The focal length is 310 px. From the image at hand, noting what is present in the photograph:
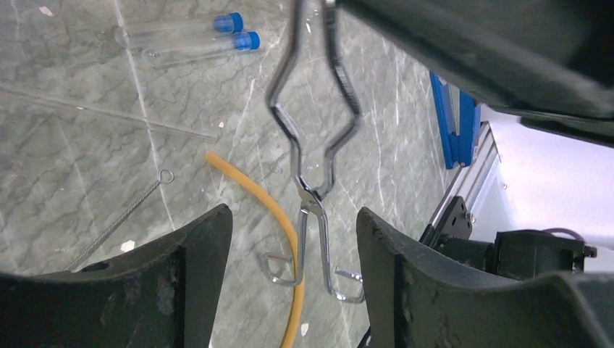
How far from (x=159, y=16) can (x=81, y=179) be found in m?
0.111

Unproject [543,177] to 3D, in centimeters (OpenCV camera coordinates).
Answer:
(42.9, 0.2, 55.9)

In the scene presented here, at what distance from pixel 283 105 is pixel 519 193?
0.566 m

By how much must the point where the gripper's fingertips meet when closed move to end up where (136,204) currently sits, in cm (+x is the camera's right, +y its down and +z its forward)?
(-9.5, -0.1, 3.5)

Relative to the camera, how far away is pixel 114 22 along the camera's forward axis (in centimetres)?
18.0

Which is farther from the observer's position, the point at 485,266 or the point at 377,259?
the point at 485,266

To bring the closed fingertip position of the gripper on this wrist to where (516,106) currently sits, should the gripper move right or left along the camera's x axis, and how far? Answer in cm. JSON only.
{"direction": "right", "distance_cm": 6.2}

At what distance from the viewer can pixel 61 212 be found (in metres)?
0.161

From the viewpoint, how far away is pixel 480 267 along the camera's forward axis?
349 mm

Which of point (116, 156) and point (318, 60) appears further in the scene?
point (318, 60)

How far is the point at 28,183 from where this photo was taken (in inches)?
6.04

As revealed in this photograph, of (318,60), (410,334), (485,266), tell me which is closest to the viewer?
(410,334)

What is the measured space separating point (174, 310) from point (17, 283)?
50 millimetres

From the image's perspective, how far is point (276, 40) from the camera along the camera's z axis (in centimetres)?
25.8

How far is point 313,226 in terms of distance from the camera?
0.276 metres

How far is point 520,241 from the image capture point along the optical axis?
0.325 meters

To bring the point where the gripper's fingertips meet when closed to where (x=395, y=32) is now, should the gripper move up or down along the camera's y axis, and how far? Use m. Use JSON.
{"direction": "up", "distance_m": 0.054}

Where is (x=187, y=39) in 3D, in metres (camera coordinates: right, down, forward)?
(-0.080, -0.091, 0.208)

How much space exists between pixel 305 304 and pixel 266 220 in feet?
0.278

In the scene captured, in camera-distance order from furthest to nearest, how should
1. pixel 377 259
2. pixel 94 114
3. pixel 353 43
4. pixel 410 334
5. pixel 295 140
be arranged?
1. pixel 353 43
2. pixel 295 140
3. pixel 94 114
4. pixel 377 259
5. pixel 410 334

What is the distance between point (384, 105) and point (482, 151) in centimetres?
28.7

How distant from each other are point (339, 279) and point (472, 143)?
27.1 centimetres

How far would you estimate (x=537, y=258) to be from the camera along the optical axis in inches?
12.13

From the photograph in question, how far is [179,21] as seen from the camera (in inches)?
8.08

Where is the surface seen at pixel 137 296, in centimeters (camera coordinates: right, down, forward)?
(-3.6, 2.6, 6.6)

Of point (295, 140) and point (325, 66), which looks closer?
point (295, 140)

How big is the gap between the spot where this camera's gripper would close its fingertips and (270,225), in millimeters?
102
